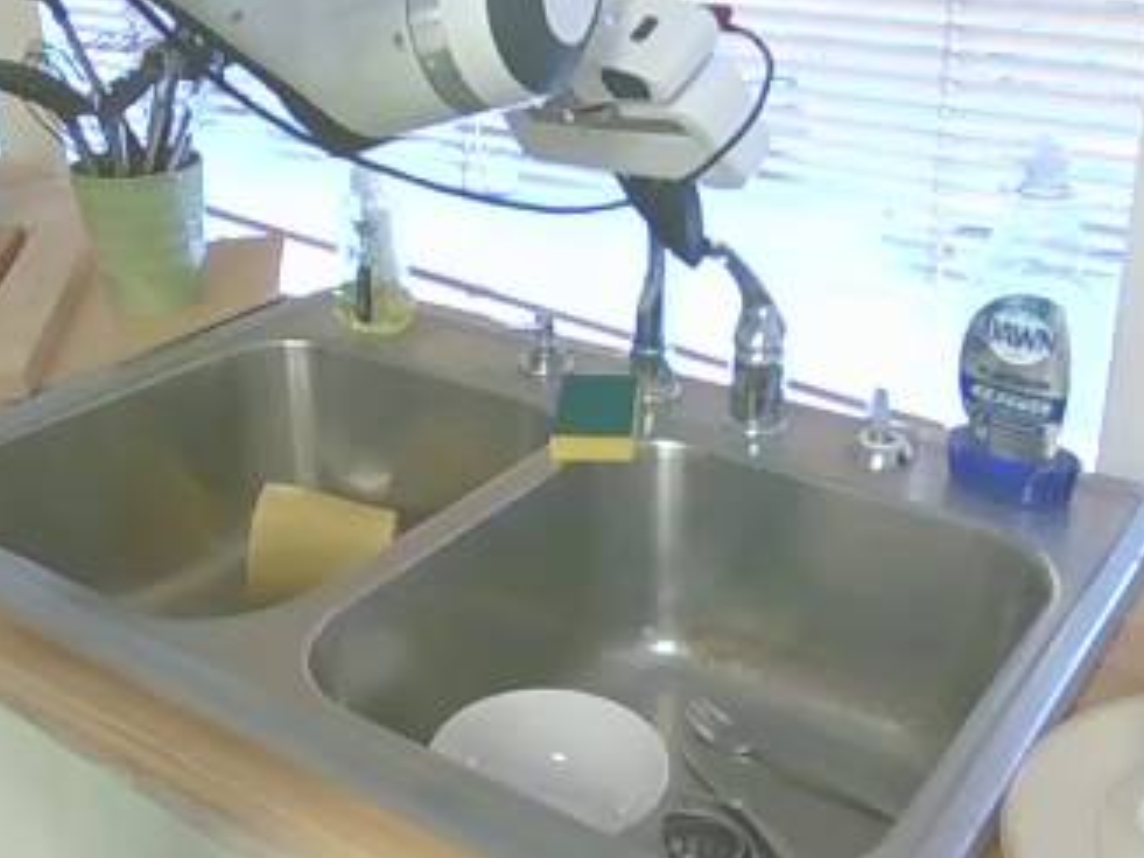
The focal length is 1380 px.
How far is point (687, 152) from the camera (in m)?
0.839
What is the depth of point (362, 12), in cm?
72.0
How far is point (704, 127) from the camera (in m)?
0.799
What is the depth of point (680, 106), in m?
0.795
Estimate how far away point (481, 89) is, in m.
0.715
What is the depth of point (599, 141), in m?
0.890
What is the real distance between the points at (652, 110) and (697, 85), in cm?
3.0
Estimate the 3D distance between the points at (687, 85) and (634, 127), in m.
0.065
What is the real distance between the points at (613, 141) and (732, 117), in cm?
9.8
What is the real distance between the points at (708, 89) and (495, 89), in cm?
14.7
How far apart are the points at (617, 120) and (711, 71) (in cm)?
8.1
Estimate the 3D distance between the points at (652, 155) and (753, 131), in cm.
7.3
